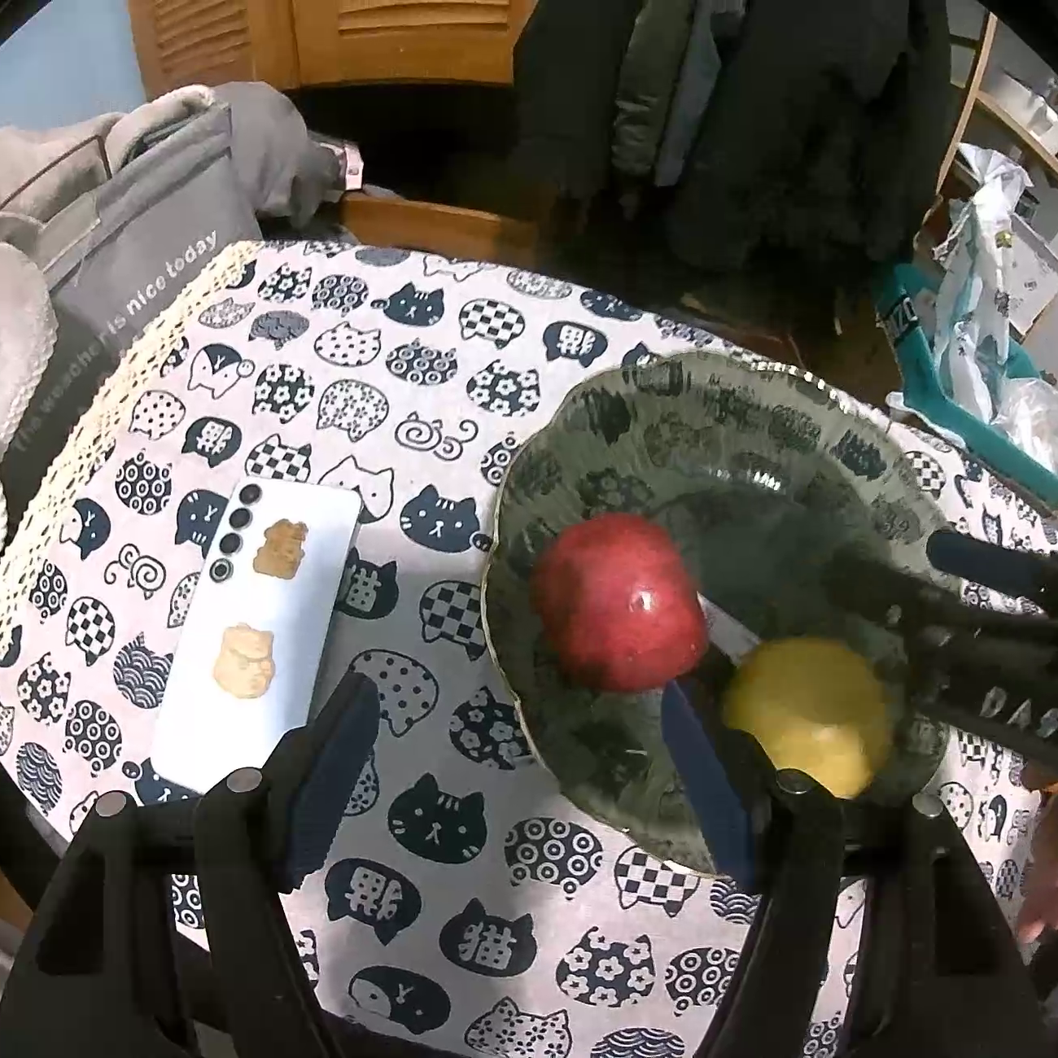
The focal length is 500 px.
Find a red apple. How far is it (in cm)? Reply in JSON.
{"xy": [612, 592], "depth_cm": 16.9}
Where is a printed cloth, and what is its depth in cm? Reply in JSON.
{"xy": [472, 916], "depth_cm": 16.1}
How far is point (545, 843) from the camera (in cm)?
18.4
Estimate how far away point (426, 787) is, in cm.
19.1
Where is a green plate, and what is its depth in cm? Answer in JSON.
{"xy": [744, 456], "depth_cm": 26.8}
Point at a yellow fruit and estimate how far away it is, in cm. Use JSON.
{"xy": [811, 699], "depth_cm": 15.8}
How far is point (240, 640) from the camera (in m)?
0.200
